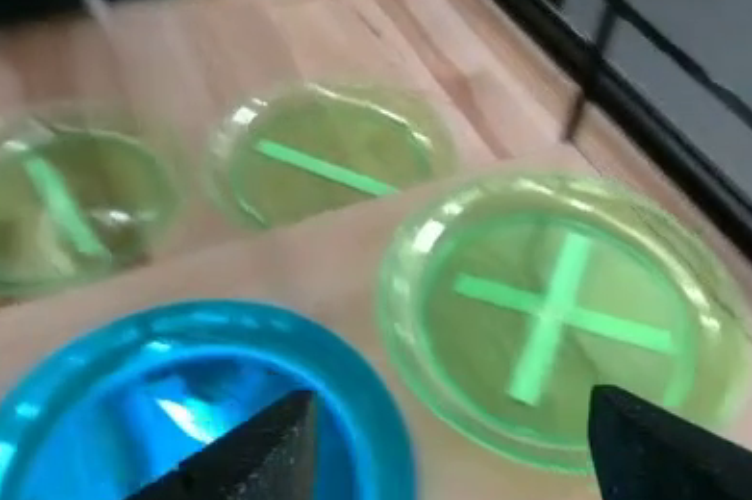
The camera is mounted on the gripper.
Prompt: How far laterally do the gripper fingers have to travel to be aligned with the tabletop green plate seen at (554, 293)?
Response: right 6.1 centimeters

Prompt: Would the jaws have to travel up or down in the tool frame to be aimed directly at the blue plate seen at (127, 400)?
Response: down

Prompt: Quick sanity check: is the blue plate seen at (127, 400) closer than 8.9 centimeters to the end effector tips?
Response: no

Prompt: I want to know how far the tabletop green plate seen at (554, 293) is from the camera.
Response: 29.1 centimeters

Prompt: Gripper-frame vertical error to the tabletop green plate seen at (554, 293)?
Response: down 4.1 centimeters

